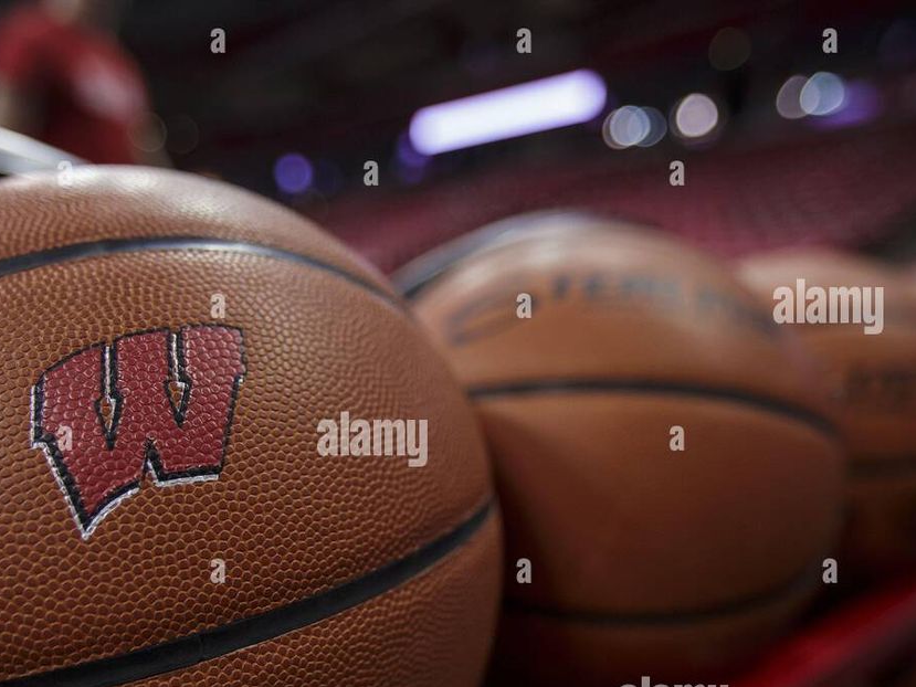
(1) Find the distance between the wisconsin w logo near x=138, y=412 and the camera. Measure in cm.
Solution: The depth is 39 centimetres.
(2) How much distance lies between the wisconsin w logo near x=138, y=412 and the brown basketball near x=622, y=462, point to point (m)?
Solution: Somewhere around 0.24 metres.
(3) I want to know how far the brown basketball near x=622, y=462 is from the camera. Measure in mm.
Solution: 540 millimetres or so.
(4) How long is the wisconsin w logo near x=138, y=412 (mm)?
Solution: 72 millimetres end to end.
